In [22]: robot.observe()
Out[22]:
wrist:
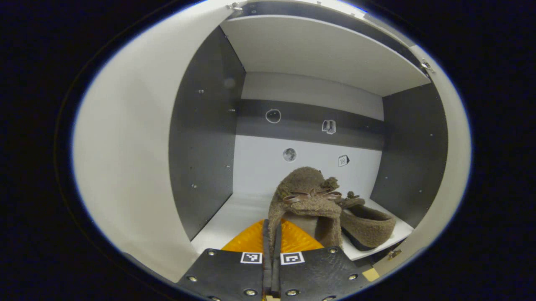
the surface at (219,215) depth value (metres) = 0.274
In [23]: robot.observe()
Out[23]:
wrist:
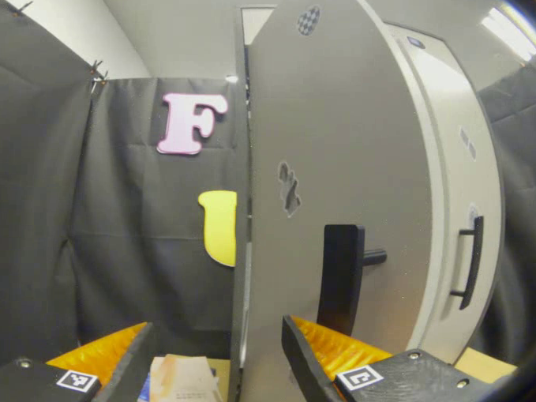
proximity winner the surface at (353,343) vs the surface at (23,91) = surface at (353,343)
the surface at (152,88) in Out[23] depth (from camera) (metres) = 0.985
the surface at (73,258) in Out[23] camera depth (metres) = 0.727
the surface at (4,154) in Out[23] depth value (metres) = 0.422
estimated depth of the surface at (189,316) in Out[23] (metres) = 0.853
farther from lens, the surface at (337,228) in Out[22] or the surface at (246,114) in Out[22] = surface at (246,114) in Out[22]
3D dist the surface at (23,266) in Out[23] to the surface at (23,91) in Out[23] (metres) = 0.673
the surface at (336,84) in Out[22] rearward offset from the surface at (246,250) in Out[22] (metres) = 0.265
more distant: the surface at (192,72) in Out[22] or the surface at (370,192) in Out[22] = surface at (370,192) in Out[22]
